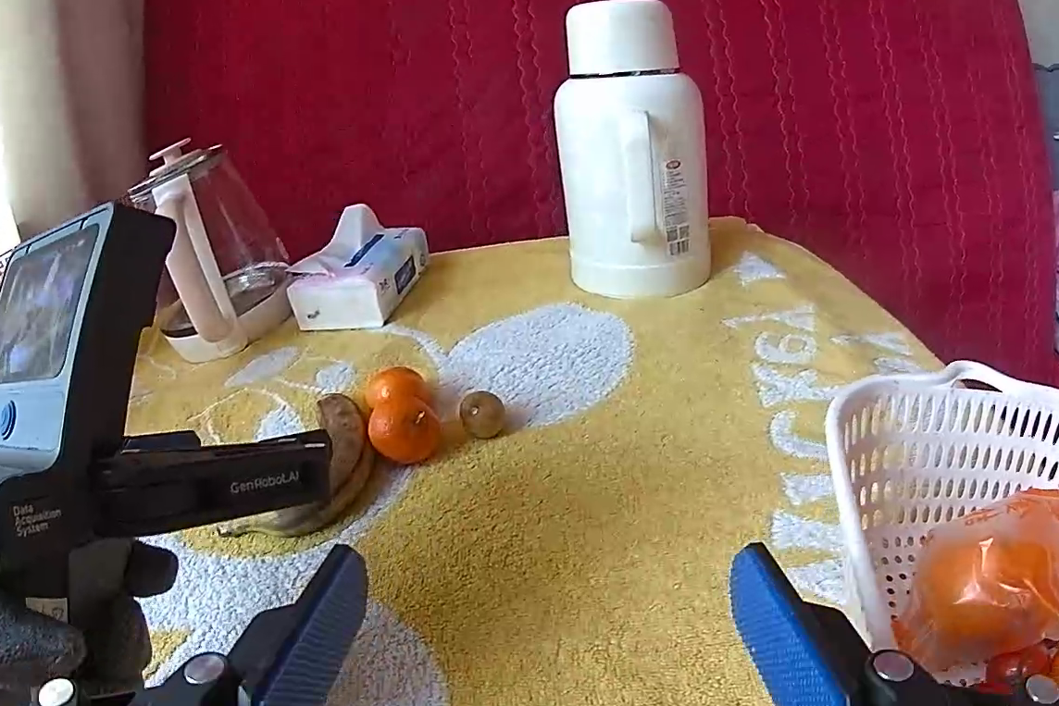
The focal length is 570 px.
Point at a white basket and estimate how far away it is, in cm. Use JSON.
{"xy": [922, 452], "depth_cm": 20.1}
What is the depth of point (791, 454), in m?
0.274
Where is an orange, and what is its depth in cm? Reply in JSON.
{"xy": [403, 422], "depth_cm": 29.8}
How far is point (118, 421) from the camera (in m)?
0.131
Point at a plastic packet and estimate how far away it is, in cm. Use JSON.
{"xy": [1000, 576], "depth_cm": 13.3}
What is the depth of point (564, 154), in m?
0.432
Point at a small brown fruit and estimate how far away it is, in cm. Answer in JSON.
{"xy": [480, 410], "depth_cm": 31.5}
